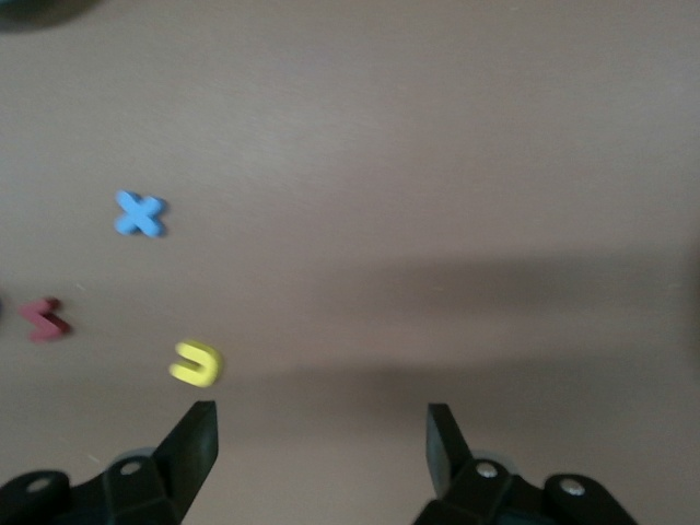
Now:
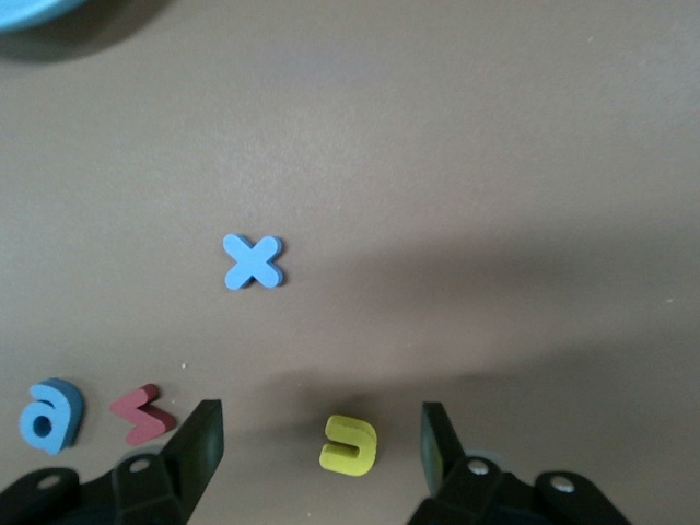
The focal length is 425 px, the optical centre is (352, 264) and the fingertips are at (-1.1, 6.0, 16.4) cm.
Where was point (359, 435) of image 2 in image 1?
[204, 356]
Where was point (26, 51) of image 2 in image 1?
out of view
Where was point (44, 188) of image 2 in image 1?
out of view
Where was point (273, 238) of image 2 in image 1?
[157, 199]
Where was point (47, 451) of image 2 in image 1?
out of view
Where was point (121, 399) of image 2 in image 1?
[27, 306]
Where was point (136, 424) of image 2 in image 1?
[37, 326]
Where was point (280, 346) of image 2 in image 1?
[155, 282]
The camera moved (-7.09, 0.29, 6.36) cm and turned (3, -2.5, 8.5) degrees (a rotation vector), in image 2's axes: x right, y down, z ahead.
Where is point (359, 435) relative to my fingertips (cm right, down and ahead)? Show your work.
Match in image 1: (204, 356)
Lens distortion: small
Corrected for the turn = (204, 356) rotated by (-3, 2.5, -8.5) degrees = (239, 398)
Parallax in x = 239 - 359 = -120 px
Pixels from centre = 239 - 352 = -113 px
Depth = (focal length × move right - pixels from centre × move ahead) / parallax = (425 × (-7.09) - (-113) × 6.36) / (-120) = (-3013.25 - (-718.68)) / (-120) = -2294.57 / (-120) = 19.1 cm
Right of the camera = (x - centre x) × depth / focal length = (359 - 352) × 19.1 / 425 = 0.3 cm
Down from the camera = (y - centre y) × depth / focal length = (435 - 264) × 19.1 / 425 = 7.7 cm
From the fingertips = (right, down, depth) - fingertips = (0.3, 7.7, 19.1) - (-1.1, 6.0, 16.4) = (1.4, 1.7, 2.7) cm
Would closing now pinch that exact spot? no
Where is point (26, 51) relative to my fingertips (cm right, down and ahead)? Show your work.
Match in image 1: out of view, so can't triangulate
Estimated depth ≈ 19.3 cm
Right of the camera ≈ -15.0 cm
Down from the camera ≈ -9.8 cm
From the fingertips = (right, down, depth) - fingertips = (-15.0, -9.8, 19.3) - (-1.1, 6.0, 16.4) = (-13.9, -15.8, 2.9) cm
Would closing now pinch that exact spot? no
